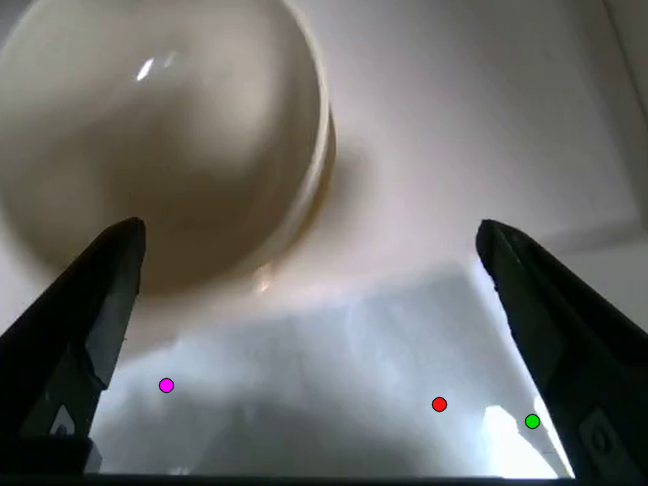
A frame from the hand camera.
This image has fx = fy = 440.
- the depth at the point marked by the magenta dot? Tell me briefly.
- Maybe 63.7 cm.
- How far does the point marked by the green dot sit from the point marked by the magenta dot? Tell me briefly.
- approx 50.2 cm
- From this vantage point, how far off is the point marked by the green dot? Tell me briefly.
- Roughly 58.5 cm from the viewpoint.
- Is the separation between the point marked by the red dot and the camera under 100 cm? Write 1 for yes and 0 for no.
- 1
